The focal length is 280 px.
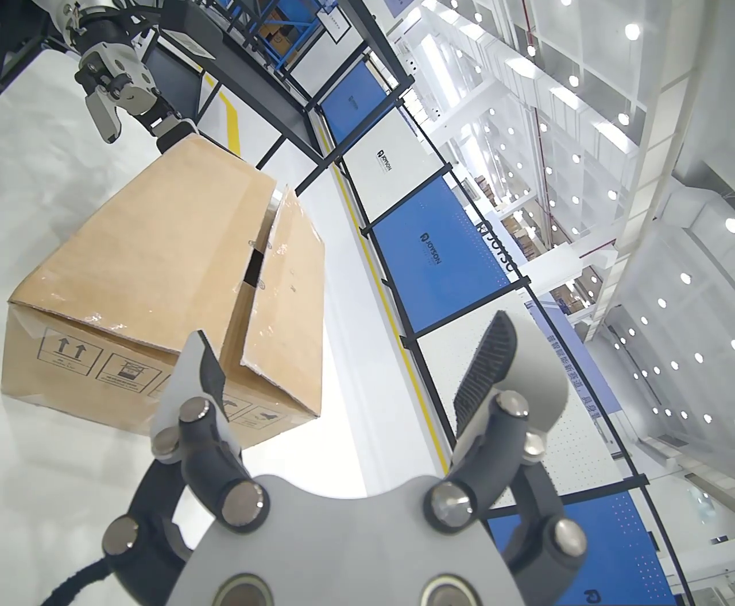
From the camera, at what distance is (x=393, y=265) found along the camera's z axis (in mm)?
2908

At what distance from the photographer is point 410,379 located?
7.883 feet

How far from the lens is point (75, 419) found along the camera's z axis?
0.858 feet

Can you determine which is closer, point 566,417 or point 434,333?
point 566,417

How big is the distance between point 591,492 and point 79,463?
2.407m

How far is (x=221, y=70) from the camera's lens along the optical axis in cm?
63.3

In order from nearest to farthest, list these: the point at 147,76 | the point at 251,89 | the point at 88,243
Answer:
1. the point at 88,243
2. the point at 147,76
3. the point at 251,89

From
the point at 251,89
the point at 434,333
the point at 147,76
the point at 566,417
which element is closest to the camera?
the point at 147,76

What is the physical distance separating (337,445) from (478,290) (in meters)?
2.160

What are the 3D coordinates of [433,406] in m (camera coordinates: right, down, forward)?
(0.656, 0.893, 2.417)

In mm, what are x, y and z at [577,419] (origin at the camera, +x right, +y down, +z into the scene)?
(1457, 760, 1780)

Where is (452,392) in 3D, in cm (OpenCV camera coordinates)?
(78.7, 74.8, 233.0)

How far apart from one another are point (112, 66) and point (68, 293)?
0.854 feet

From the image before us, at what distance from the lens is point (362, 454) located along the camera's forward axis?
4.993 feet

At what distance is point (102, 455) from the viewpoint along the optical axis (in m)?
0.266

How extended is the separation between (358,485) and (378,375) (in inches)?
60.47

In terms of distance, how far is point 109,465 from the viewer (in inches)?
10.53

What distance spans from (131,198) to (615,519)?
2527 millimetres

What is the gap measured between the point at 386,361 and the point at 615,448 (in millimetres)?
1561

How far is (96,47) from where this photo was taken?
10.01 inches

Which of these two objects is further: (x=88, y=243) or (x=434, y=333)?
(x=434, y=333)

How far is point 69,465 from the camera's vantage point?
0.795ft

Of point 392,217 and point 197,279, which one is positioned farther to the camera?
point 392,217
